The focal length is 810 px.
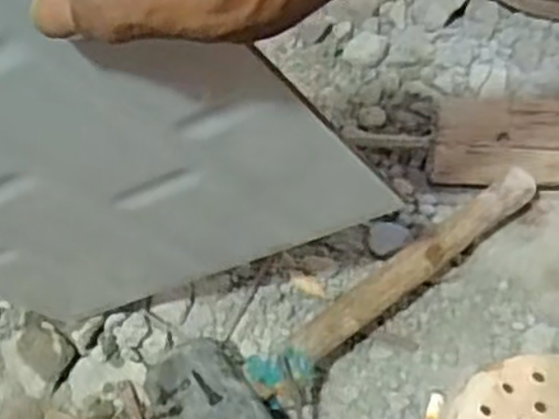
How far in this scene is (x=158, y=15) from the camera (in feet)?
0.872

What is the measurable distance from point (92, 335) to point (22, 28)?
31.8cm

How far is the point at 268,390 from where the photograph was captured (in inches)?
20.74

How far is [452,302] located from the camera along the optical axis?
1.995ft

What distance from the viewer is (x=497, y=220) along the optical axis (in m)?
0.598

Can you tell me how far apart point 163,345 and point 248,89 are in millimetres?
274

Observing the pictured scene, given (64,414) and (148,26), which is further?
(64,414)

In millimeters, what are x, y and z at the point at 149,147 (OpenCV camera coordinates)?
(-60, -28, 369)

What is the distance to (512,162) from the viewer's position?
0.617 meters

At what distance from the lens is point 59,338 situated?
55.7cm

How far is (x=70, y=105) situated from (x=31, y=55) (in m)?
0.036

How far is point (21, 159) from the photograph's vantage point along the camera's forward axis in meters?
0.362

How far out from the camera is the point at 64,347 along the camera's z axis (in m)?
0.550

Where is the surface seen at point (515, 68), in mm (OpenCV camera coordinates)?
(182, -109, 683)

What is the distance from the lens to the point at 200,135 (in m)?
0.366

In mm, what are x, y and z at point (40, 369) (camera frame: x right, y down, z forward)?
(-167, 111, 540)

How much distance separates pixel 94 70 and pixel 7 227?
14.1cm

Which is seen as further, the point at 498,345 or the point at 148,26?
the point at 498,345

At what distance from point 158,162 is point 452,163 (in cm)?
30.3

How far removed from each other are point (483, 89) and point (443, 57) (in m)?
0.041
